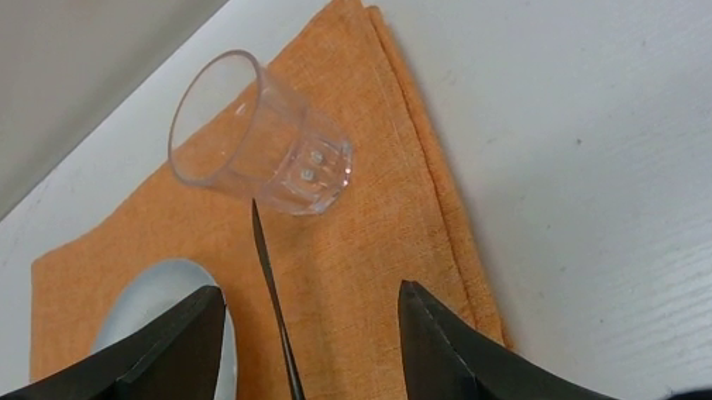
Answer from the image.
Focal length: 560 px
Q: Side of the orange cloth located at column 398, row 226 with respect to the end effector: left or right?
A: right
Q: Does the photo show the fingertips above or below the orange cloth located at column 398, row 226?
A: below
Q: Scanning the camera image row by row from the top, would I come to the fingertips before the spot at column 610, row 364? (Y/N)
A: Y
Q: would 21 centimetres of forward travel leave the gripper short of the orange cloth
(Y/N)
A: N
